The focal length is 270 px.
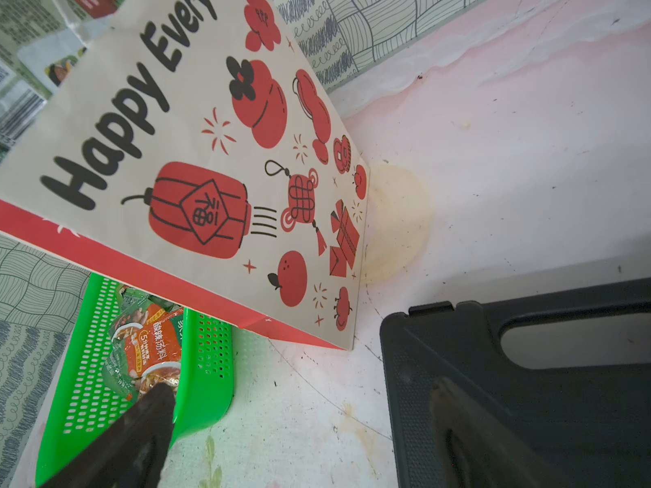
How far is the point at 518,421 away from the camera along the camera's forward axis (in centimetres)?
15.5

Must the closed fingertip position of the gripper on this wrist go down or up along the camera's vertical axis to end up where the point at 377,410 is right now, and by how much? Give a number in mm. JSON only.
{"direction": "down", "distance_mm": 86}

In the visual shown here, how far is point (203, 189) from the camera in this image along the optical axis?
14.0 centimetres

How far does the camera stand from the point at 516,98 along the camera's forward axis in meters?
0.30

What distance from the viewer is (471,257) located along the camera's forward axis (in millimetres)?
260

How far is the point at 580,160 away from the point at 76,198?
0.35 metres

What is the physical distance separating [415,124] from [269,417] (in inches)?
14.18

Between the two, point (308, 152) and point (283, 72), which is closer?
point (283, 72)

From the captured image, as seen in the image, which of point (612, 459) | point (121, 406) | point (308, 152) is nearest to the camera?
point (612, 459)

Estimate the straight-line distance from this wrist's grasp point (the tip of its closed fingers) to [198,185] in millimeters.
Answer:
106

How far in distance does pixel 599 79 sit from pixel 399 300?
0.850ft

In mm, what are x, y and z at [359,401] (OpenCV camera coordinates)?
(30, 133, 254)

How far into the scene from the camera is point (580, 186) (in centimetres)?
24.4

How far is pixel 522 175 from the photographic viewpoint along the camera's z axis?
0.27 m

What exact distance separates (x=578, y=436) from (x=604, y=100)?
26.4 cm

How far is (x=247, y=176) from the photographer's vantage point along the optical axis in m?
0.17

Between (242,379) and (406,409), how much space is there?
0.704 ft

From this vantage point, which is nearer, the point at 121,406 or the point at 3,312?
the point at 121,406

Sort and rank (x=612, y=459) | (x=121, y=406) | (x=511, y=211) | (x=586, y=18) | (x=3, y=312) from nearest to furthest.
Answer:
(x=612, y=459), (x=511, y=211), (x=586, y=18), (x=121, y=406), (x=3, y=312)

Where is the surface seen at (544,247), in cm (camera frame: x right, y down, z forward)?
(17.3, 0.3, 23.8)

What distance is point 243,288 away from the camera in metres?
0.16

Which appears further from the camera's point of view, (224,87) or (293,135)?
(293,135)

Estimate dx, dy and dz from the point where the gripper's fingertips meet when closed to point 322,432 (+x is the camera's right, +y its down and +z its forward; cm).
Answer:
(0.5, 11.4, 16.2)

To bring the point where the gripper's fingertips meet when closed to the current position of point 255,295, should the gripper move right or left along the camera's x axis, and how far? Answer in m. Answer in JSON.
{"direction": "left", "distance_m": 0.036}

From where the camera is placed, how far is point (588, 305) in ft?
0.59

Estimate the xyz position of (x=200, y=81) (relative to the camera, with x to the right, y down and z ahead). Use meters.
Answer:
(-0.067, -0.082, 0.139)

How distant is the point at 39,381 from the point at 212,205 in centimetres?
80.5
